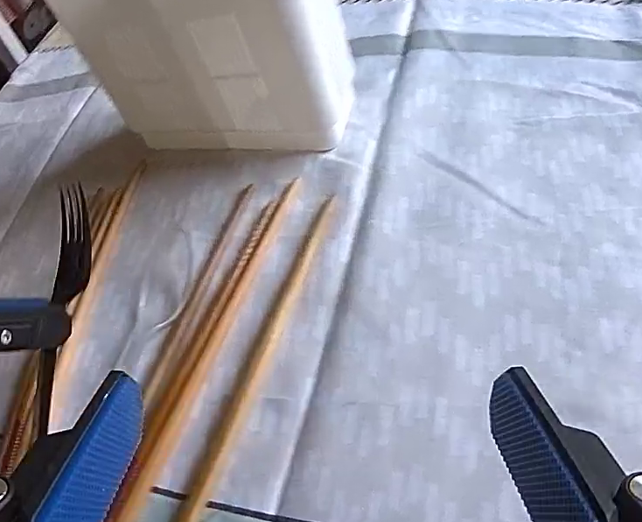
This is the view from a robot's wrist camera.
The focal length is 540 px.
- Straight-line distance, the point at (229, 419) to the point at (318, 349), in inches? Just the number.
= 1.9
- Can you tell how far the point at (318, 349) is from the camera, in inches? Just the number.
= 9.0
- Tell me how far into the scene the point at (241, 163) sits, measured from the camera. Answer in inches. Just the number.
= 11.8
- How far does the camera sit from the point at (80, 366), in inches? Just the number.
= 9.9
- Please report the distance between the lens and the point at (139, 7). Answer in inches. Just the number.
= 8.7
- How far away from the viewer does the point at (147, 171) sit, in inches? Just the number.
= 12.5
